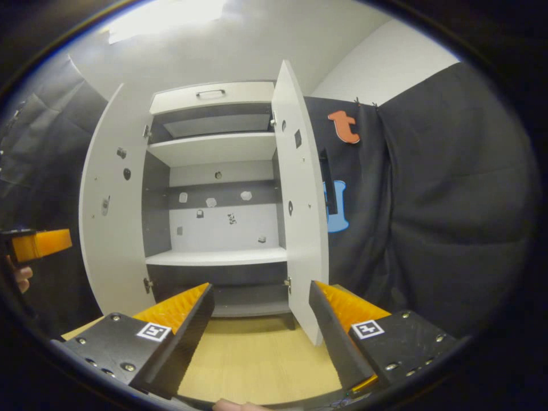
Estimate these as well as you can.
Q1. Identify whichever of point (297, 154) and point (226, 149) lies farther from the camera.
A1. point (226, 149)

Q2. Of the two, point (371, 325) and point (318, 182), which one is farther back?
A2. point (318, 182)

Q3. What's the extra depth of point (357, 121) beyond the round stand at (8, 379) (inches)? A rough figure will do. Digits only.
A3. not in view

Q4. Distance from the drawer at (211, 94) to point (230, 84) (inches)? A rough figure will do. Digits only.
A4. 4

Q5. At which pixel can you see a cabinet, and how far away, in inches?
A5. (214, 188), 32 inches

